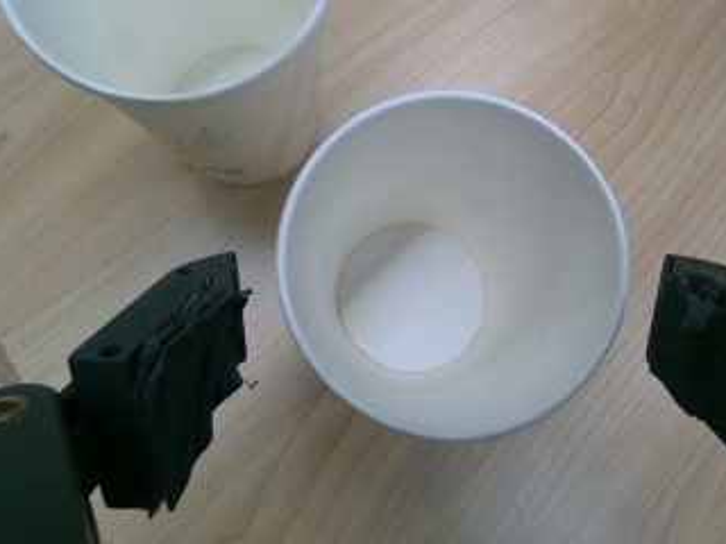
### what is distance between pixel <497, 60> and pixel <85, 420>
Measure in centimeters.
It's about 18.9 centimeters.

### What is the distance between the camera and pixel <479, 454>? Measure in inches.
It's about 6.7 inches away.

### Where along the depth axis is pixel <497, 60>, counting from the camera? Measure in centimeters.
Around 19.5 centimeters.

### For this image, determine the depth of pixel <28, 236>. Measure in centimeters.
18.0 centimeters from the camera.

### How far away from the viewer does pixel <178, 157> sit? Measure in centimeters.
18.6 centimeters.

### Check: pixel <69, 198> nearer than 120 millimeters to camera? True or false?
False.

